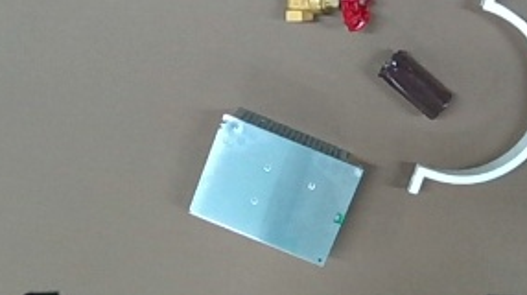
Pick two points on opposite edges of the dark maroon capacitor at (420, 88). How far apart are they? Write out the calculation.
Actual size ≈ 6.2 cm
Endpoints: (389, 60), (443, 108)
Size in the image = √((443 - 389)² + (108 - 60)²) = 72 px
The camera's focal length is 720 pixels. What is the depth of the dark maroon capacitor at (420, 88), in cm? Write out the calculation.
Depth = focal length × actual size / size in the image = 720 × 6.2 / 72 = 62.0 cm
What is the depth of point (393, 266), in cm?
66.7
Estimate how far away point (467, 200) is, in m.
0.651
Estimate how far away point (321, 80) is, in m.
0.645
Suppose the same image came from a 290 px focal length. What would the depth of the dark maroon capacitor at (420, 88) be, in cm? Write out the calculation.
Depth = focal length × actual size / size in the image = 290 × 6.2 / 72 = 25.0 cm
